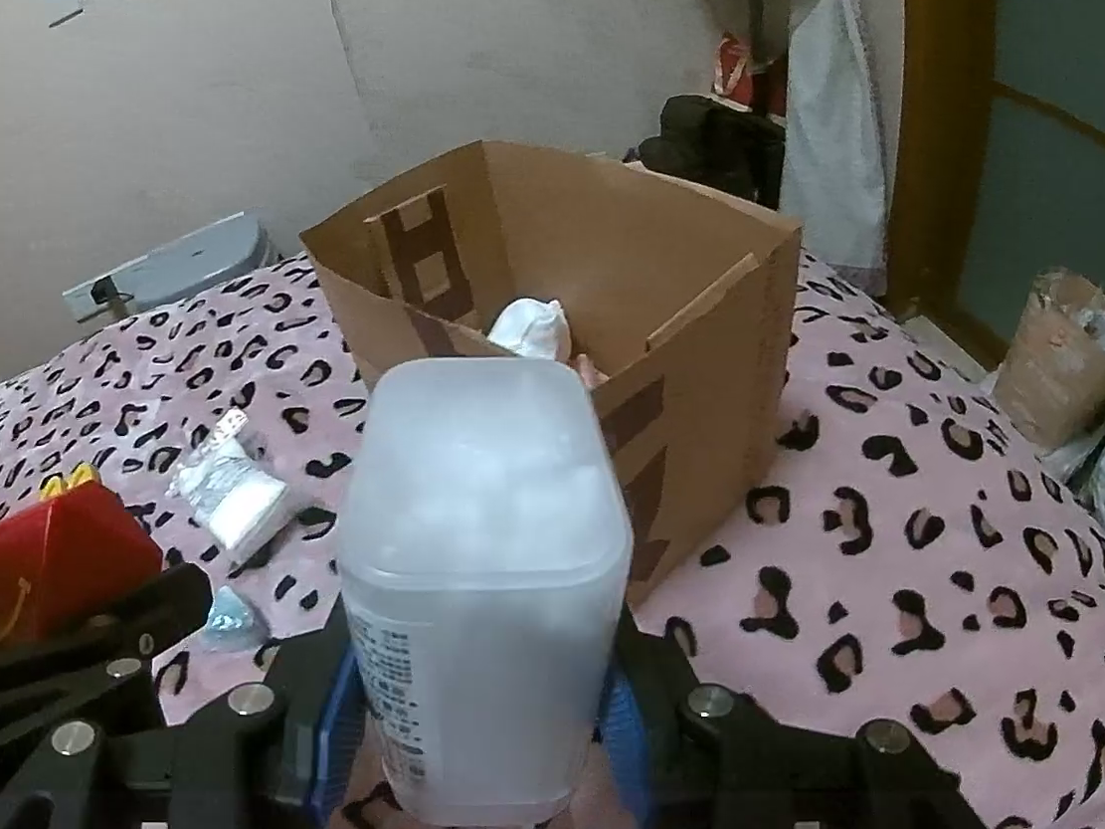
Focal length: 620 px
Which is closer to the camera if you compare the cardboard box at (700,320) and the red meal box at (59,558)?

the red meal box

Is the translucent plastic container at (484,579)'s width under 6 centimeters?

yes

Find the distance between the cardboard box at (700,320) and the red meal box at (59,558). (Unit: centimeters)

20.8 centimeters

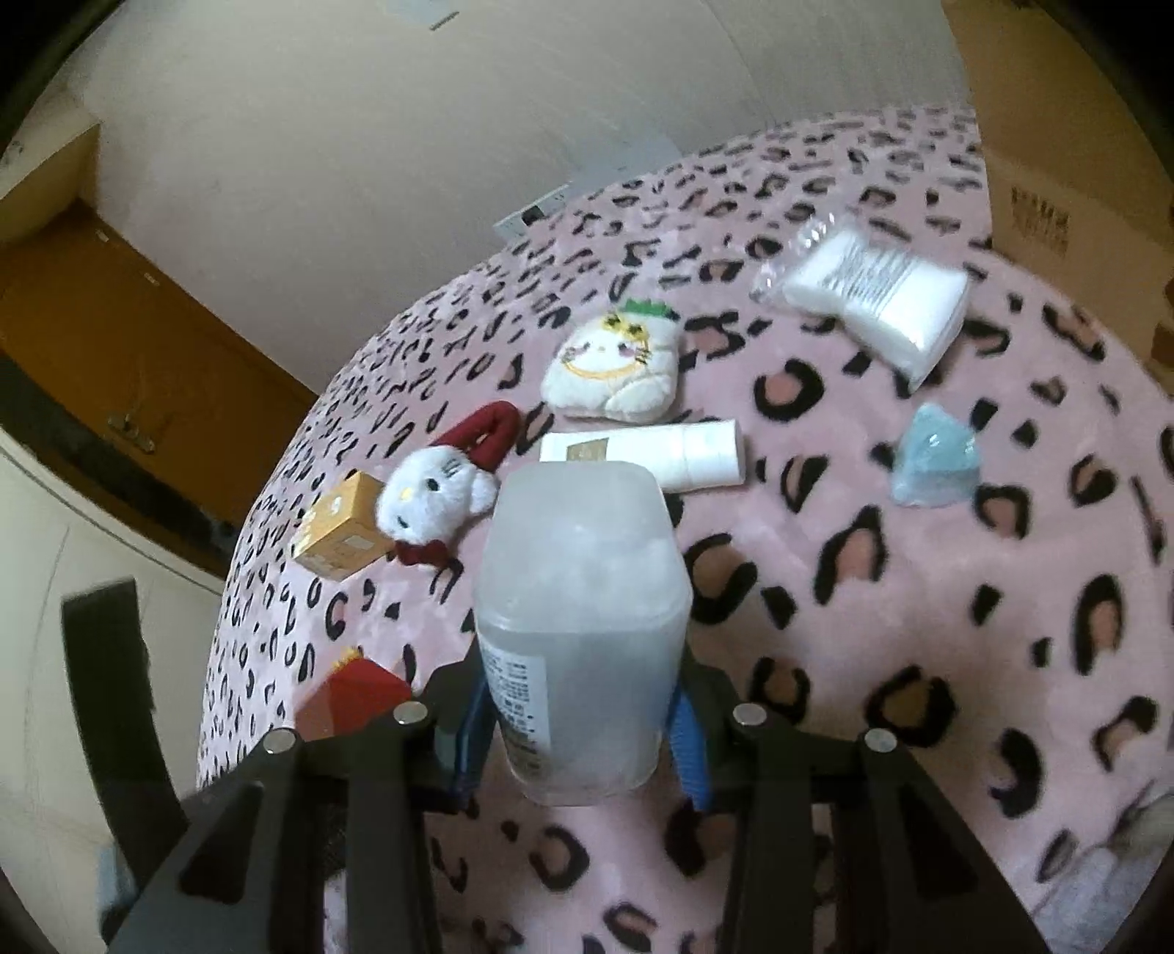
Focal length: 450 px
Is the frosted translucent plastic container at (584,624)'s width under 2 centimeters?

no

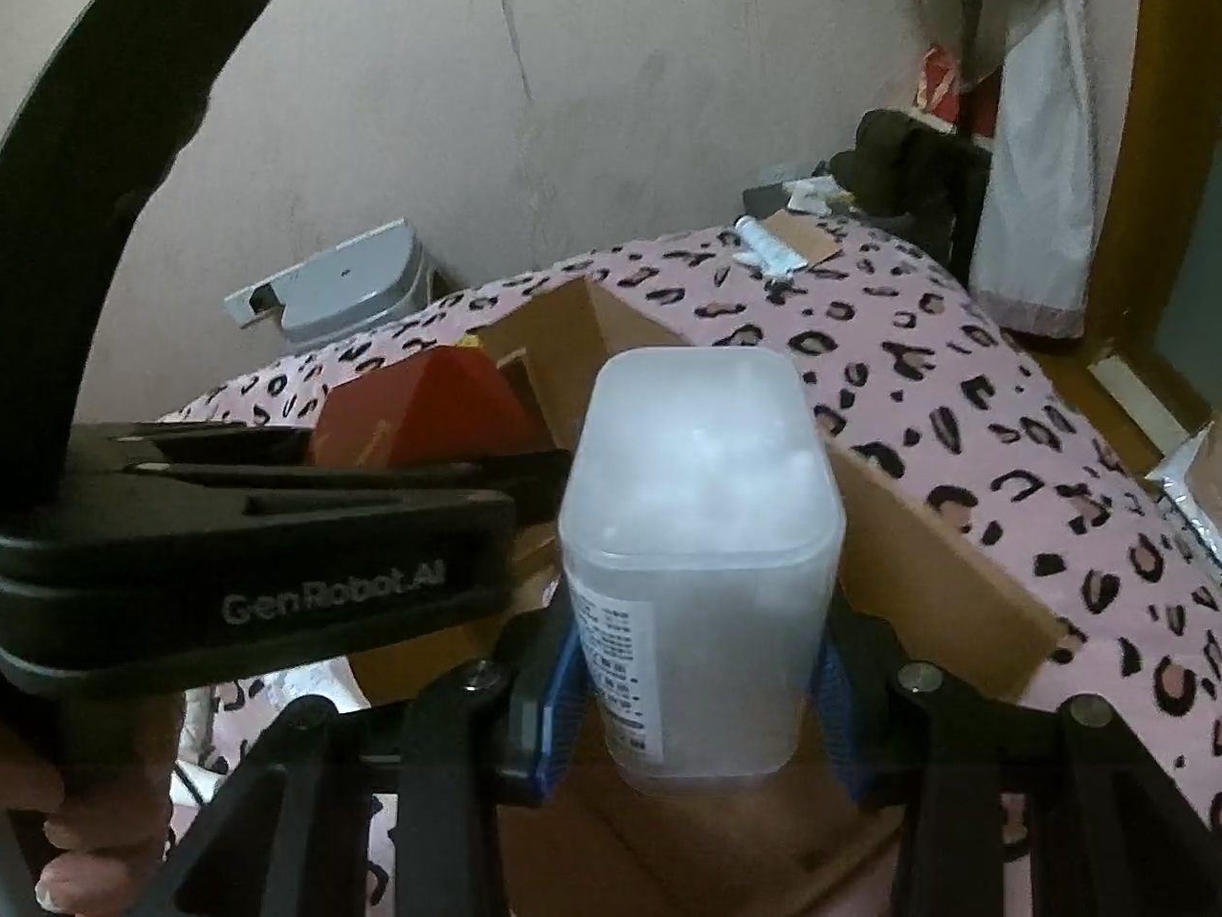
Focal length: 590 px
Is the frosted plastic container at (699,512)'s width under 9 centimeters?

yes

